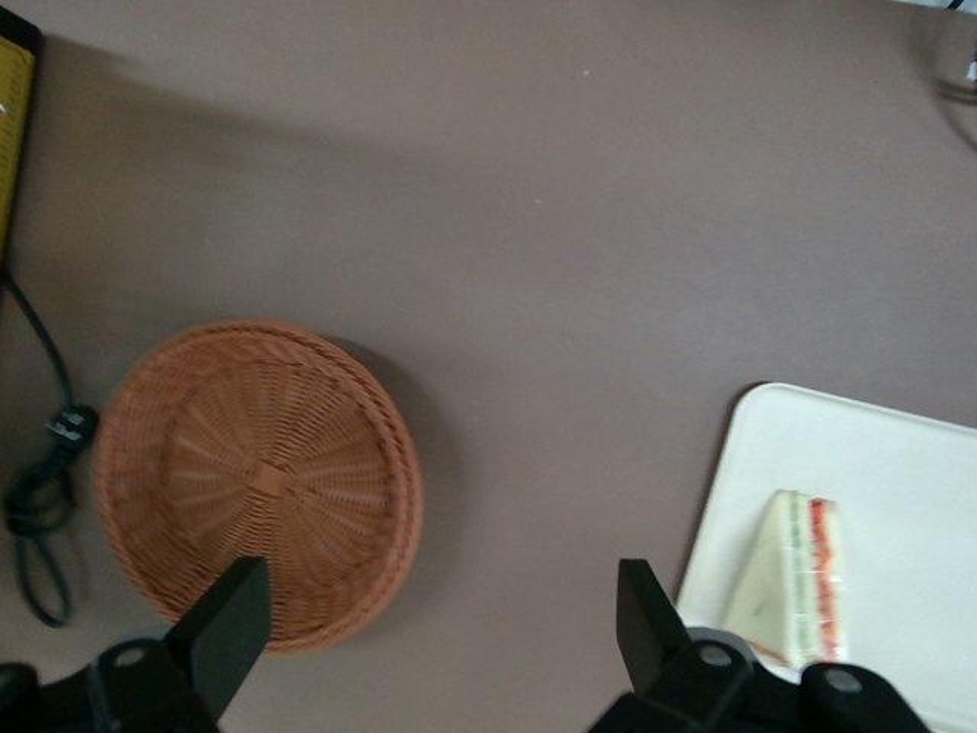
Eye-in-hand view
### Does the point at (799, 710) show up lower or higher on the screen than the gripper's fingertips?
lower

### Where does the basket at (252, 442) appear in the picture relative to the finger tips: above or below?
above

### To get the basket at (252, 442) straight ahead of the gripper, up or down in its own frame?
down

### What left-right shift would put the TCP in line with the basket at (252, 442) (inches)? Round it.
8 inches to the left

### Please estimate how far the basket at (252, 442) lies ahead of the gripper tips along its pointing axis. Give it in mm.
367 millimetres

